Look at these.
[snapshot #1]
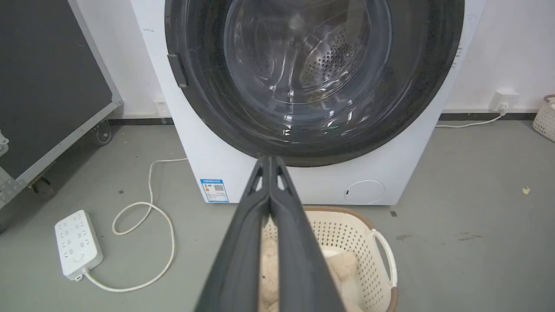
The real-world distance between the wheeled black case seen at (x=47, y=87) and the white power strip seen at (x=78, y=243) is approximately 58.3 cm.
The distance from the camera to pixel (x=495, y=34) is 77.9 cm.
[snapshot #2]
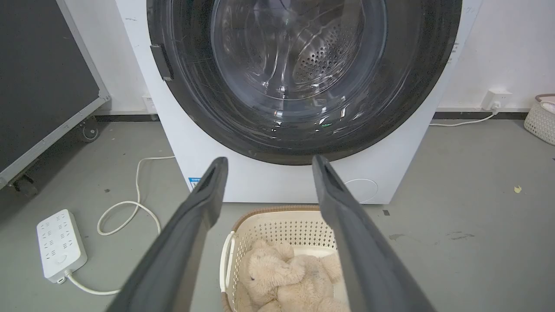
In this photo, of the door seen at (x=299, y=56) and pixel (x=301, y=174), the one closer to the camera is the door seen at (x=299, y=56).
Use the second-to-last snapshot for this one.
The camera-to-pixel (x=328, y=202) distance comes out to 65.1 cm.
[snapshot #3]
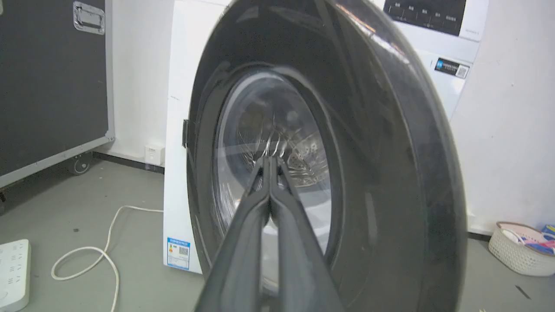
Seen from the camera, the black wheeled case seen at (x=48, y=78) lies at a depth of 72.6 cm.
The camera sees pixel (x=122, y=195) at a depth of 93.3 cm.
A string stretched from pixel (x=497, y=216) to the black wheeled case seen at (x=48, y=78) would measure 212.9 cm.
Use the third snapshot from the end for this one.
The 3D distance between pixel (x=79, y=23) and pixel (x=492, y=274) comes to 164.6 cm.
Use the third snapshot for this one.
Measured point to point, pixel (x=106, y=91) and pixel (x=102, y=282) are 84.7 cm apart.
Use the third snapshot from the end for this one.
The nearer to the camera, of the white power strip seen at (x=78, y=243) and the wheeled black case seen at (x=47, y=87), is the white power strip.
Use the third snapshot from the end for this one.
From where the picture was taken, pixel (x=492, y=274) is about 49.7 cm away.
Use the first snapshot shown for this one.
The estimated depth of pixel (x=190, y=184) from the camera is 80.0 cm.
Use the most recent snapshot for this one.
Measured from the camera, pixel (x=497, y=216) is 105.5 cm away.
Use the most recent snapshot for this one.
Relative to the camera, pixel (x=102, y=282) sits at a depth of 57.3 cm.
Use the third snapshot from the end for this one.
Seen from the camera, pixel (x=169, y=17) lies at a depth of 33.2 cm.
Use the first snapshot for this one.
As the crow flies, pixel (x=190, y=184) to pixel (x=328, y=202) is 50.6 cm.
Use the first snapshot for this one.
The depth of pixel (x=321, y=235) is 54.4 cm.
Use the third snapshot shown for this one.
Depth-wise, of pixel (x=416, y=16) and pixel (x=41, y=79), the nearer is pixel (x=416, y=16).
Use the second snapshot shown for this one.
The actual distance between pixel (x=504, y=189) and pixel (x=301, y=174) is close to 73.4 cm.
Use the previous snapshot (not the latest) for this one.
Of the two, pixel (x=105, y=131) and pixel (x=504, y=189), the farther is pixel (x=105, y=131).
